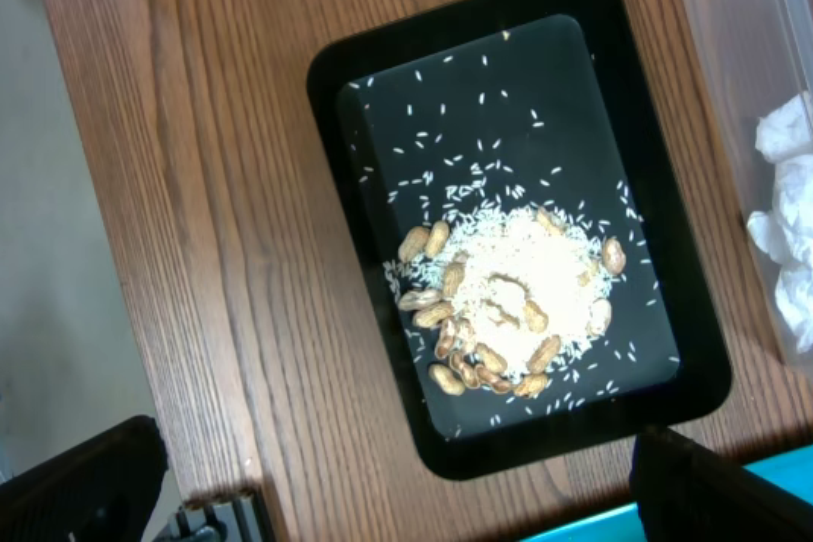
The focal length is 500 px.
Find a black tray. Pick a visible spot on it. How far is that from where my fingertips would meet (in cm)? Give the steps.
Where the fingertips would meet: at (394, 444), depth: about 9.5 cm
Black tray: at (572, 34), depth: about 31.5 cm
Forward = object depth - fingertip depth = 31.5 - 9.5 = 22.0 cm
Right of the fingertips: about 11.2 cm
Down from the fingertips: about -18.5 cm
Straight-line distance = sqrt(forward^2 + right^2 + down^2) = sqrt(22.0^2 + 11.2^2 + (-18.5)^2) = 30.8 cm
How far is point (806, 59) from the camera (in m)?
0.215
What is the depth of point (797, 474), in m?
0.312
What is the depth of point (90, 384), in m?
1.189
